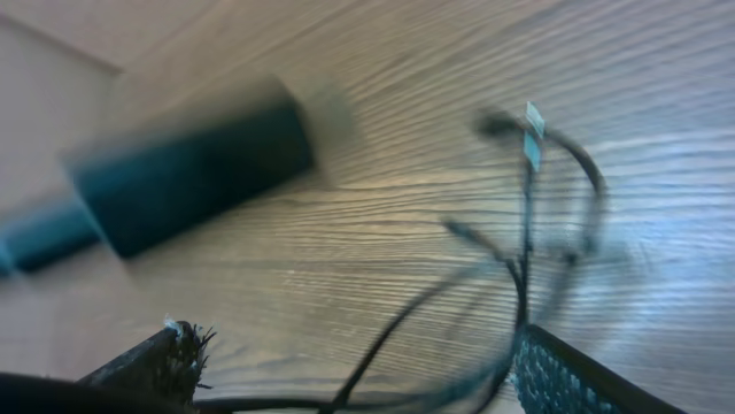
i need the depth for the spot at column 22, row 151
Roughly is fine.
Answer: The depth is 78 cm.
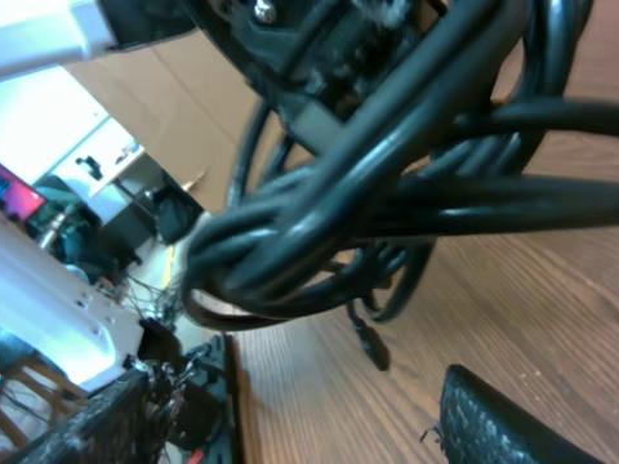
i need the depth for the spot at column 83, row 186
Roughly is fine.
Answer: The depth is 371 cm.
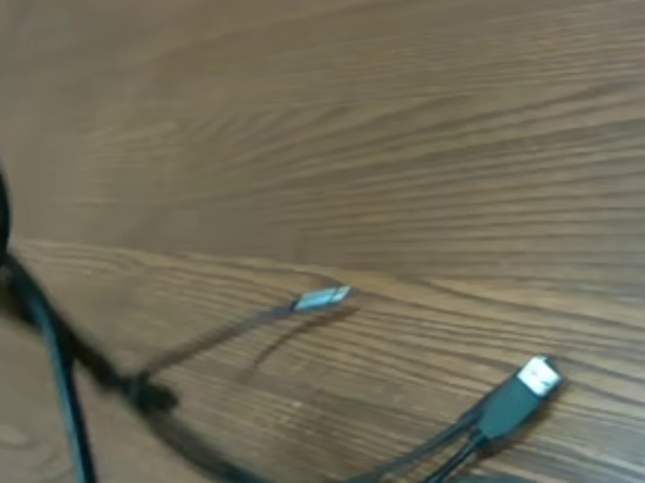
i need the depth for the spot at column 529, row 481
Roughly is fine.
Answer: The depth is 31 cm.
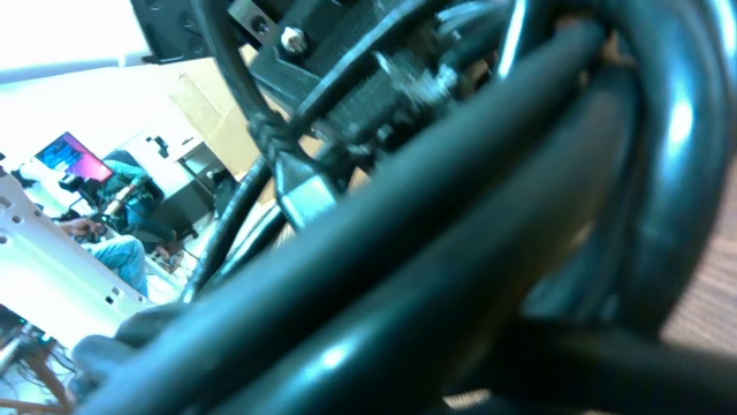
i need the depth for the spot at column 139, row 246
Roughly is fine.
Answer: The depth is 208 cm.
